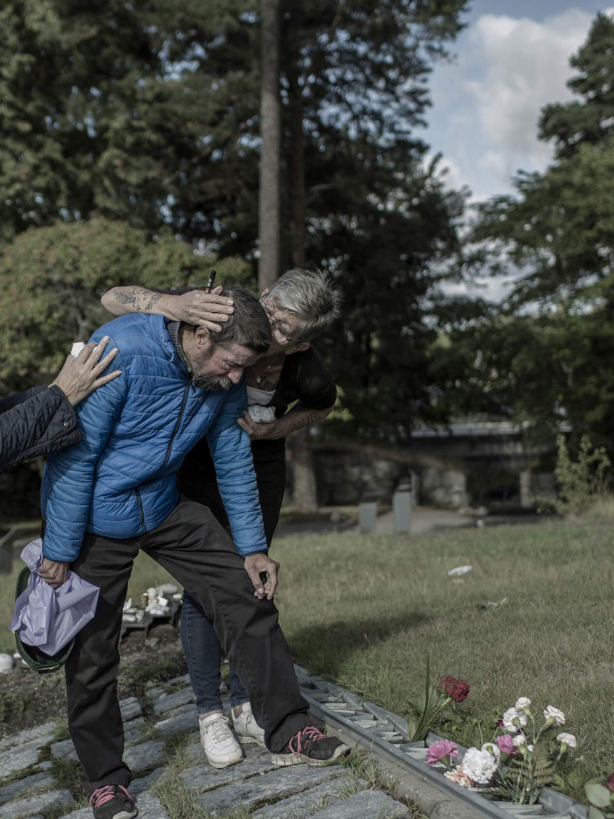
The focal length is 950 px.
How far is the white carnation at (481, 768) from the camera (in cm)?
301.4
